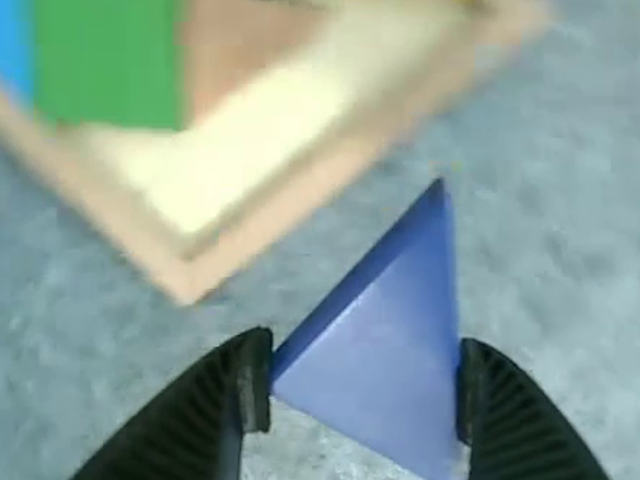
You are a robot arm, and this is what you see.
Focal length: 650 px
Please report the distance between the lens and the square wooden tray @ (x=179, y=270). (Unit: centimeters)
Close to 17.9 centimeters.

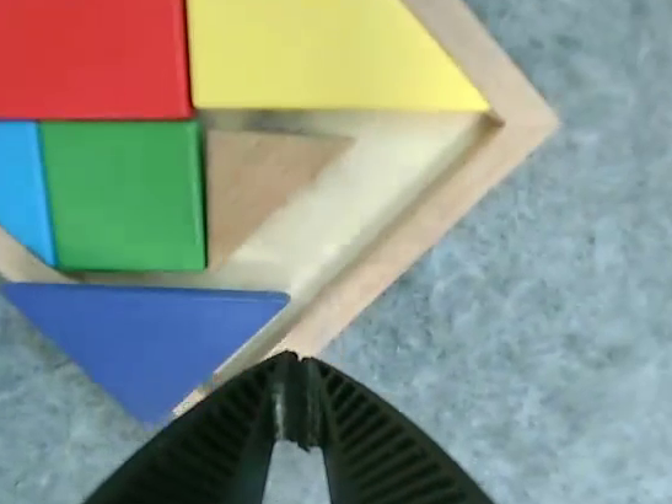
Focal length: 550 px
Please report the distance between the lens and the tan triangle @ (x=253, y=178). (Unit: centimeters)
Close to 12.9 centimeters.

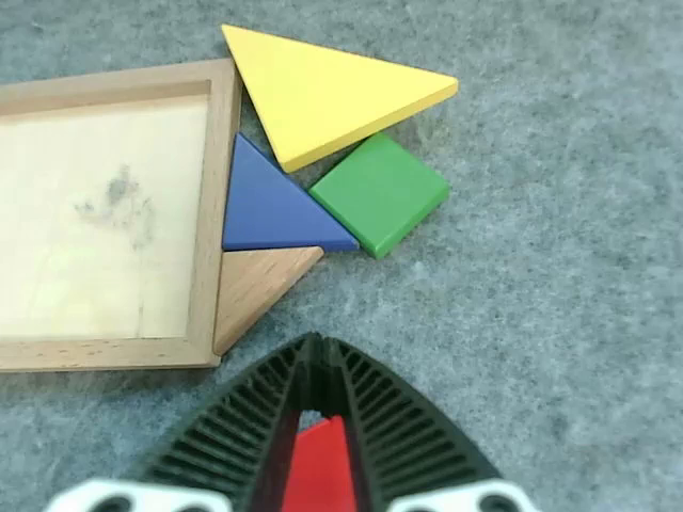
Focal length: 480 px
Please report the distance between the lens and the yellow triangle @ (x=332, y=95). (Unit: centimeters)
Close to 17.1 centimeters.

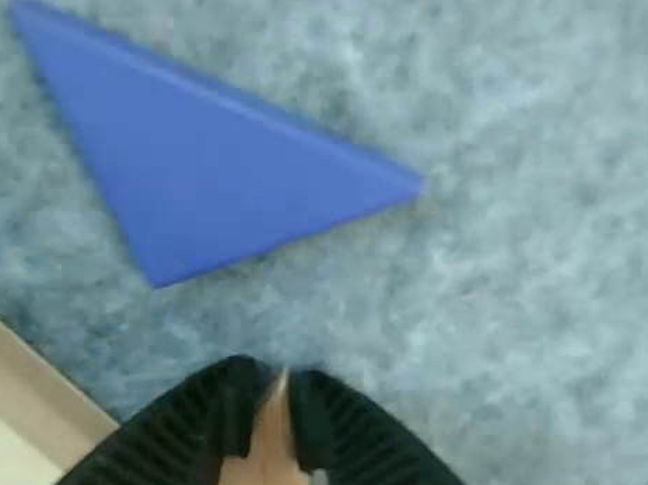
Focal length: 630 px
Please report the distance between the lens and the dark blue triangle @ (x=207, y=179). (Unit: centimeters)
Close to 9.4 centimeters.

